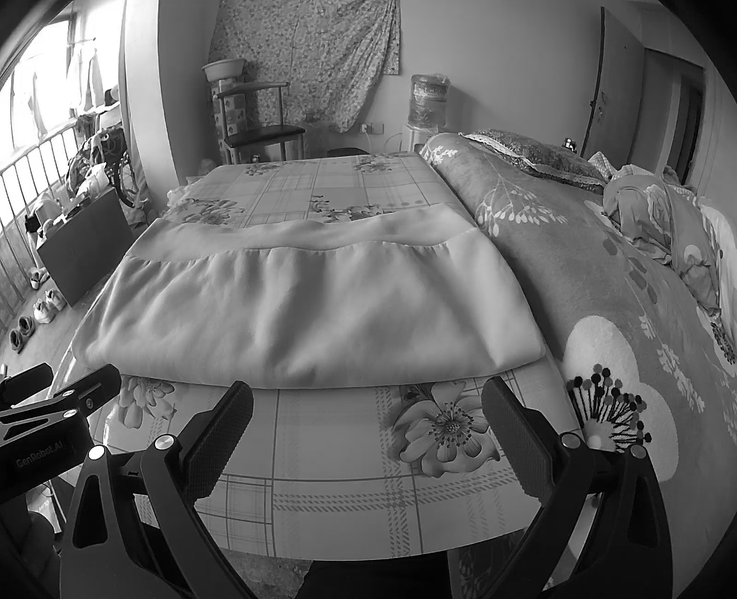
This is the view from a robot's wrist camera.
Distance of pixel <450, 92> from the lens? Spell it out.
One hundred fifty-three centimetres
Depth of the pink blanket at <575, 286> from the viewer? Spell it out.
Twenty-seven centimetres
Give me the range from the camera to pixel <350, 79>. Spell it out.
One hundred forty-seven centimetres
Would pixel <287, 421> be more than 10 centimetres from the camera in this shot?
Yep
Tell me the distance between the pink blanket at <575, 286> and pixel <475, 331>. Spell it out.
Sixteen centimetres
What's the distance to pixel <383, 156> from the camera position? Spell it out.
Sixty-six centimetres
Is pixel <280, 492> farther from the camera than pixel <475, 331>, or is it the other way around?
Pixel <475, 331>
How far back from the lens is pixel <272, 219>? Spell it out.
Forty-two centimetres
